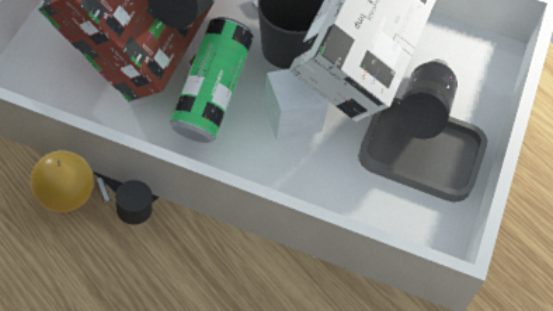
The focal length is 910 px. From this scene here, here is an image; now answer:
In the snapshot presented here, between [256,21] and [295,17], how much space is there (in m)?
0.054

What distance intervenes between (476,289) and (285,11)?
40.5cm

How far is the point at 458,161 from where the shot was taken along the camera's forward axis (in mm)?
1033

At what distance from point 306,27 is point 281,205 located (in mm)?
289

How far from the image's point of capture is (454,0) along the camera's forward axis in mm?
1136

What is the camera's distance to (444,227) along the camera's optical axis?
986 millimetres

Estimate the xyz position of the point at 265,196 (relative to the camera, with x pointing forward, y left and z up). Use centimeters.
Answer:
(89.9, 1.0, -4.1)

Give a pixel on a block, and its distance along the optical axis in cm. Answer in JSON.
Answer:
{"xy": [292, 105], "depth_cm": 98.8}

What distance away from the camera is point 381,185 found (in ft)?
3.306

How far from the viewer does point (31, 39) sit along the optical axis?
1072 mm

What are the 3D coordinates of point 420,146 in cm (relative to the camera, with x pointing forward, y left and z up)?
(104.0, -16.1, 1.0)

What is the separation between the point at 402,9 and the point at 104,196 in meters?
0.382

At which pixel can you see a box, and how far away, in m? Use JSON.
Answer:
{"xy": [364, 34], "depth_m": 0.969}

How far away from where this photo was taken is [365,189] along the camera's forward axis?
100.2 cm

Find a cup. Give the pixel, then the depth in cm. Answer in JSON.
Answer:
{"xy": [288, 14], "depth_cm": 109.8}

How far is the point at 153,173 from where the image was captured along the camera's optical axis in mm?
937

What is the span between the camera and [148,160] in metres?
0.922
